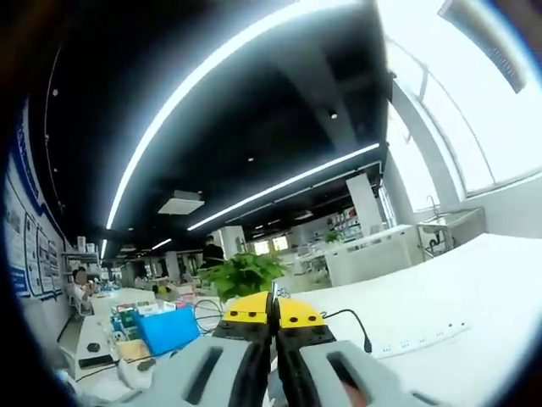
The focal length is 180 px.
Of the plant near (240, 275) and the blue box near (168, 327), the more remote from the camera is the plant.
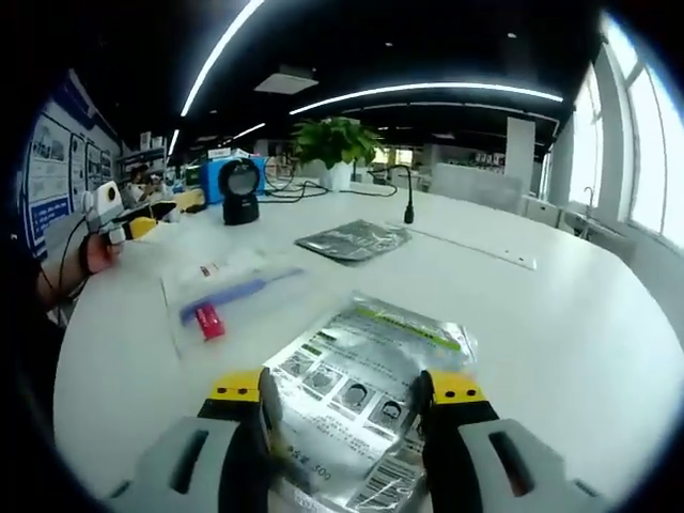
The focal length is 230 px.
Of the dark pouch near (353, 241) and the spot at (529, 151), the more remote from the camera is the spot at (529, 151).
